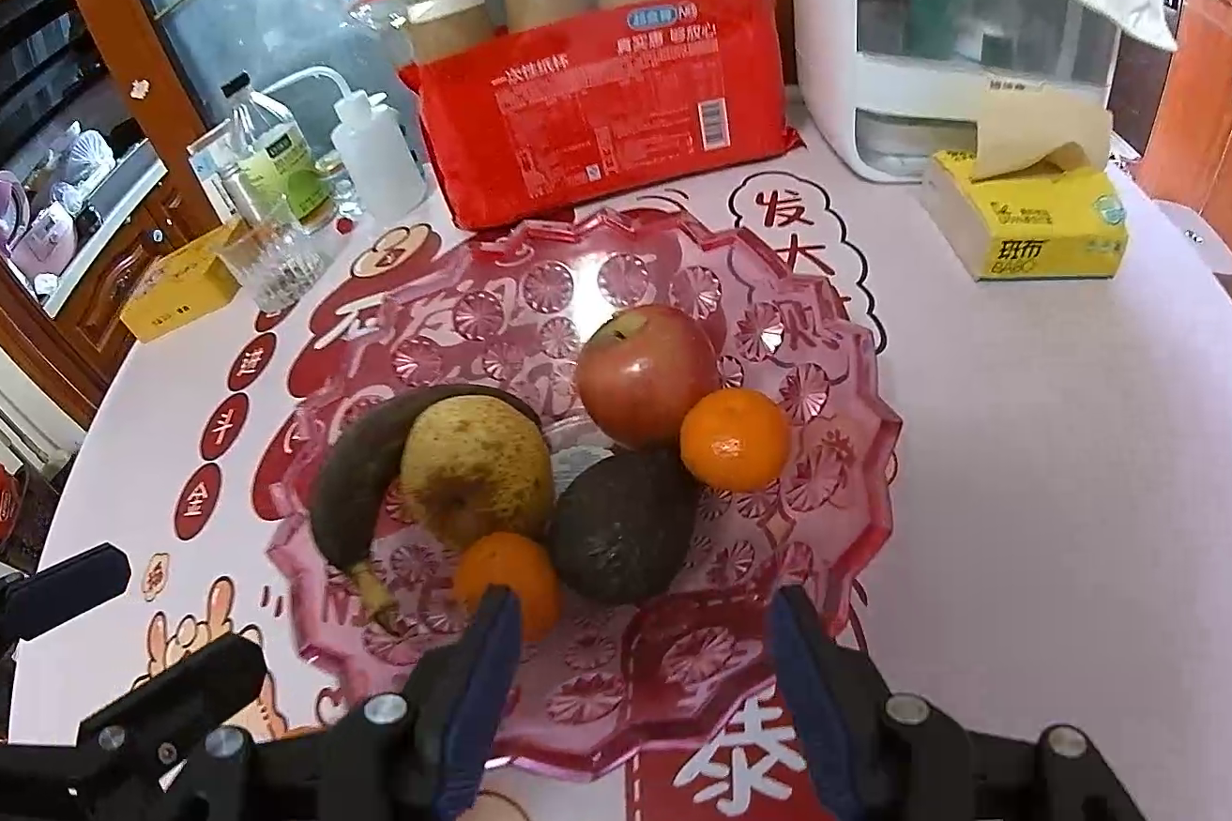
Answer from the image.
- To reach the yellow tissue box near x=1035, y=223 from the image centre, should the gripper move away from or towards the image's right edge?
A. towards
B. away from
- A
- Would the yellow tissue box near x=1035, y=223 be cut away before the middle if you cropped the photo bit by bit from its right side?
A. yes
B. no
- A
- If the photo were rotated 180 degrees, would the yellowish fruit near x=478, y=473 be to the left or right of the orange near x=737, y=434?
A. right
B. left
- A
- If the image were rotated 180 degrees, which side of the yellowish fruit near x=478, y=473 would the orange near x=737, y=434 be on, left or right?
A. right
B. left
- B
